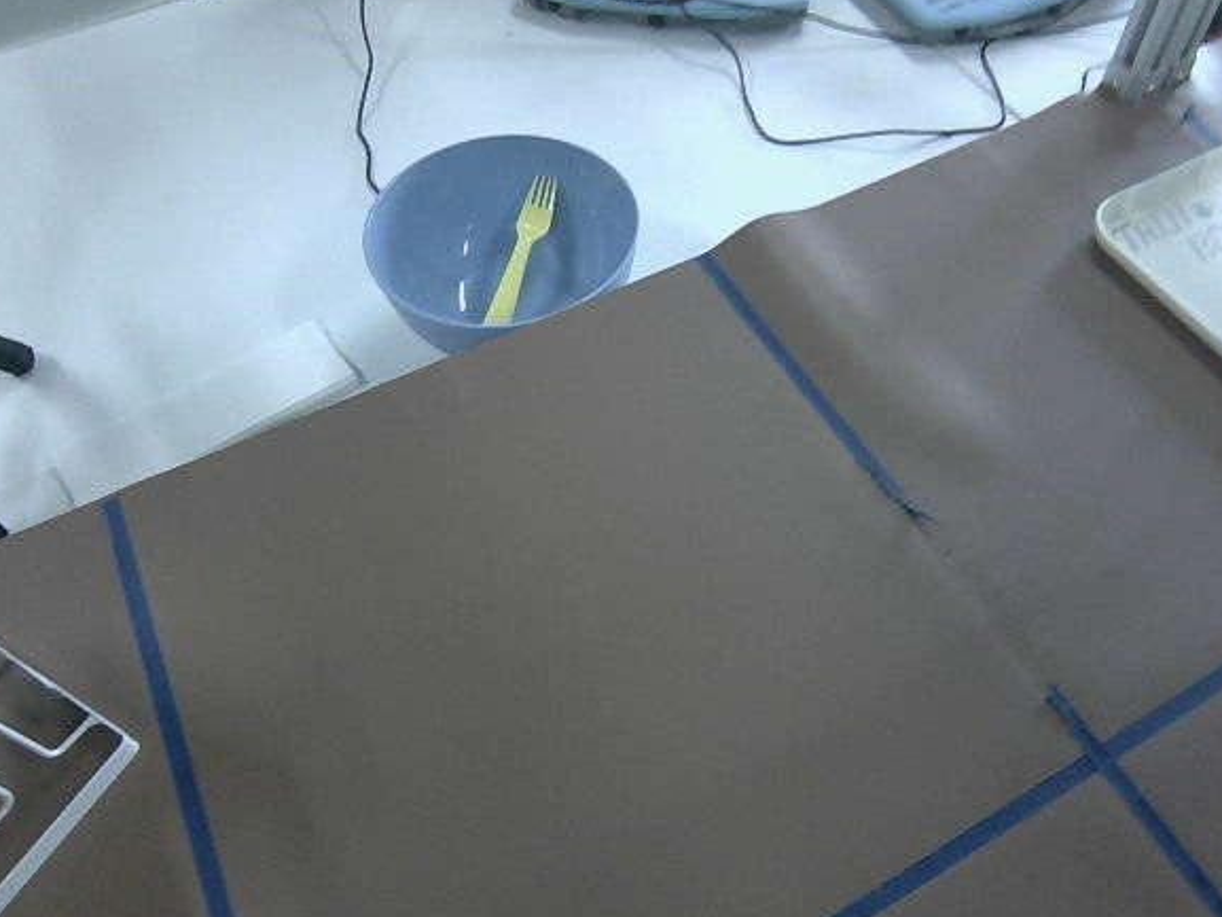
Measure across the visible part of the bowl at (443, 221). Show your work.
Actual size ~ 20.0 cm
Edges: (376, 280), (624, 182)
Size in the image = sqrt((624 - 376)**2 + (280 - 182)**2) = 267 px
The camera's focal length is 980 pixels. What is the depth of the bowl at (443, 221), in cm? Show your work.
Depth = focal length * actual size / size in the image = 980 * 20.0 / 267 = 73.4 cm
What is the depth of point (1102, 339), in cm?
66.1
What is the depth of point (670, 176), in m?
0.909
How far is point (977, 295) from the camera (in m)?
0.683
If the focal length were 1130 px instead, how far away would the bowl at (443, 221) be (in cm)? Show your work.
Depth = focal length * actual size / size in the image = 1130 * 20.0 / 267 = 84.6 cm
